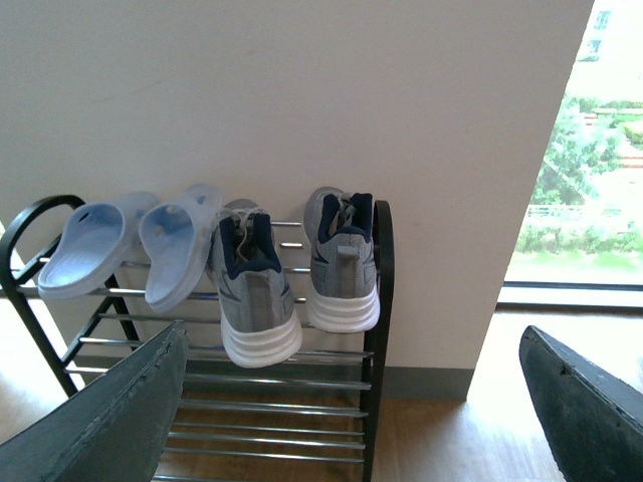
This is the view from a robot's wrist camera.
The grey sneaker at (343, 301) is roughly 0.07 m across.
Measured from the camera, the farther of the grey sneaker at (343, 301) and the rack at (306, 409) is the rack.
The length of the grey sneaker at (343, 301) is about 0.16 m.
